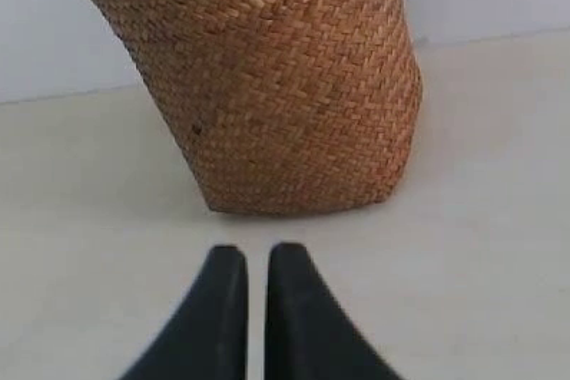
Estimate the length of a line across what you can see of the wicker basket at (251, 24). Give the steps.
Actual size ≈ 19.9 cm
Opposite edges: (120, 37), (401, 10)
Size in the image = √((401 - 120)² + (37 - 10)²) = 282 px
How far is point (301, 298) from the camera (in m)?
0.10
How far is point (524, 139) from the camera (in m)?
0.53
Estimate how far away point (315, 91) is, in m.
0.47
